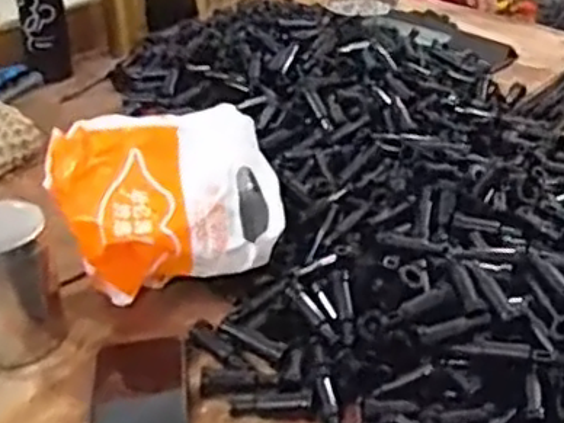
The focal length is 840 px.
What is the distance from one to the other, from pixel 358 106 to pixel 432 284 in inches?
13.03

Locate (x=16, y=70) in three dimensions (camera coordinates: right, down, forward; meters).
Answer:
(-0.367, -0.197, 1.183)

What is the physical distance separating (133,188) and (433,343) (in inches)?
11.51

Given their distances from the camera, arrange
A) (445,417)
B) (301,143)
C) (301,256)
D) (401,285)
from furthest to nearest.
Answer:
(301,143) → (301,256) → (401,285) → (445,417)

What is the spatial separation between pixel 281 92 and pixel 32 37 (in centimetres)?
37.1

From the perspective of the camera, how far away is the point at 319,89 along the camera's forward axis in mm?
1040

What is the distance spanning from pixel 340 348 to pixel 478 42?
2.471ft

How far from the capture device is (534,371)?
2.144 feet

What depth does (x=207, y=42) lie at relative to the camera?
1.178 metres

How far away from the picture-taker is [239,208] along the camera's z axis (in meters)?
0.757

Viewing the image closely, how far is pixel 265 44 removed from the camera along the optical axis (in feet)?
3.802

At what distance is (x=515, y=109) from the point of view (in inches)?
42.76

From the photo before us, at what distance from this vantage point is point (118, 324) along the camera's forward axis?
2.542 feet

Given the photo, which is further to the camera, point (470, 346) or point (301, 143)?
point (301, 143)

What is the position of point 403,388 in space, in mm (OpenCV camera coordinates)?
(96, 138, 669)

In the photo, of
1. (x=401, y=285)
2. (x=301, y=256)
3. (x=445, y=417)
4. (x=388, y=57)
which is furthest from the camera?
(x=388, y=57)

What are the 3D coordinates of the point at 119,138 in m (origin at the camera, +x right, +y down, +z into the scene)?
(-0.146, -0.067, 0.771)

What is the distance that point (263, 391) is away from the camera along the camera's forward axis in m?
0.689

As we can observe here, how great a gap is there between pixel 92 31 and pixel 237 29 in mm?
226

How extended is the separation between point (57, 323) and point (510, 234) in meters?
0.416

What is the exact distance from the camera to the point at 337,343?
0.718m

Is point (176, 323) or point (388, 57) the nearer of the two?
point (176, 323)

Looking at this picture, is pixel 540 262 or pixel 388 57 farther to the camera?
pixel 388 57
